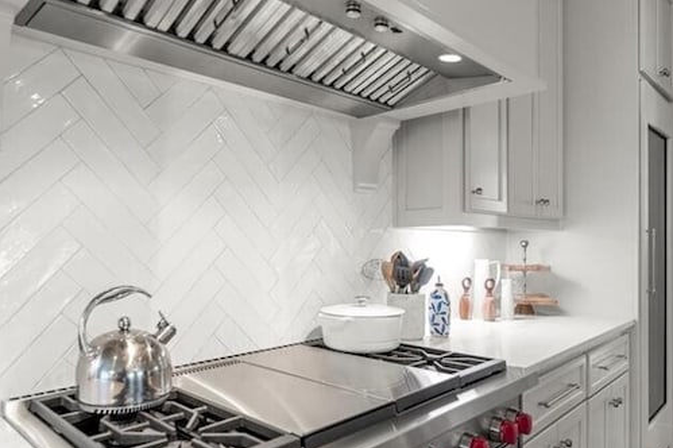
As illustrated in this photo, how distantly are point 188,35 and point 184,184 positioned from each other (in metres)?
0.39

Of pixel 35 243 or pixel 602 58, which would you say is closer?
pixel 35 243

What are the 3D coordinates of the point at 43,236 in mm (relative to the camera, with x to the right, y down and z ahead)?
(-671, 29, 1201)

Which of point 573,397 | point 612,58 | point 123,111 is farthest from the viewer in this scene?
point 612,58

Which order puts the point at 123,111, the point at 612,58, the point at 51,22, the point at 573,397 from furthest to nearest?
the point at 612,58 → the point at 573,397 → the point at 123,111 → the point at 51,22

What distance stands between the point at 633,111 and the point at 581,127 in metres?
0.24

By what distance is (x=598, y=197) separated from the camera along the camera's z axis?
9.40 feet

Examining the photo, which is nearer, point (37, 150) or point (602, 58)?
point (37, 150)

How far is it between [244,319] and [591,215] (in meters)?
2.04

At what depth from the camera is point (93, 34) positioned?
1.19 metres

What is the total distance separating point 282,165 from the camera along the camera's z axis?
1.78m

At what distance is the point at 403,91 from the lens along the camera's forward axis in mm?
1932

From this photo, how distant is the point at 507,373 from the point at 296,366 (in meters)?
0.61

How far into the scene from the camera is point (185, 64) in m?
1.41

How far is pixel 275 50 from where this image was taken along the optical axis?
4.94 feet

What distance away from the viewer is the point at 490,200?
2302 millimetres

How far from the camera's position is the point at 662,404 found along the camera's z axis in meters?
3.07

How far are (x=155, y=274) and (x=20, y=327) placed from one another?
13.9 inches

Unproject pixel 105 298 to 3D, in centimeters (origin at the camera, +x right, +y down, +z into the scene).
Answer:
(-49, 16, 111)

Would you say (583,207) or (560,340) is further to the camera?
(583,207)

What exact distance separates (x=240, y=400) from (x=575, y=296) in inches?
89.1

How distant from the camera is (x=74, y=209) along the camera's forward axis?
1.26 m

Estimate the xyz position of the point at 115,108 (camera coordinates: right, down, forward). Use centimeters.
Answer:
(-56, -29, 133)
